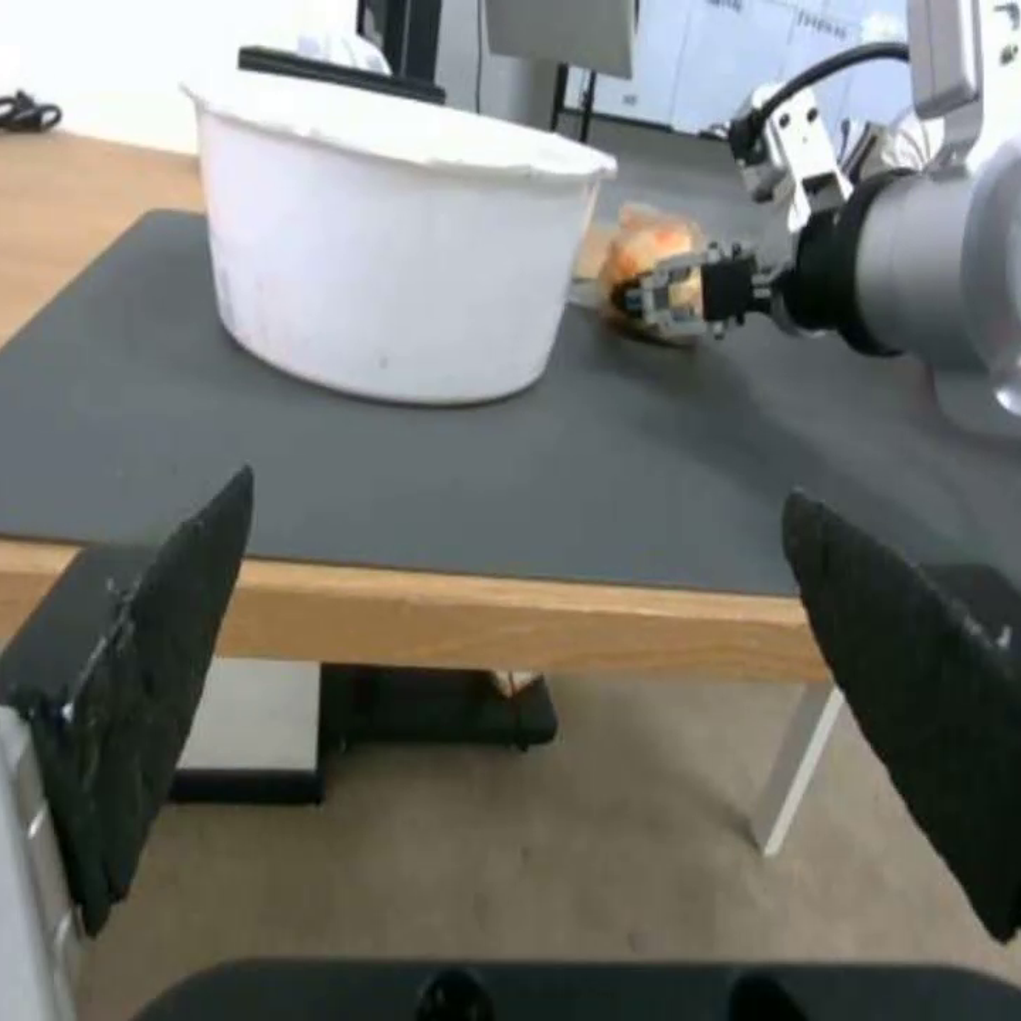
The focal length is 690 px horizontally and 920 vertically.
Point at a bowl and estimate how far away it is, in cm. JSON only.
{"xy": [392, 270], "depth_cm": 31.2}
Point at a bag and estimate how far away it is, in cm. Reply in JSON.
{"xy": [647, 244], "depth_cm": 47.4}
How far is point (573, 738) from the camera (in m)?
1.363
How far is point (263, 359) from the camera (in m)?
0.368
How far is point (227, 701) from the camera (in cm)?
108.6
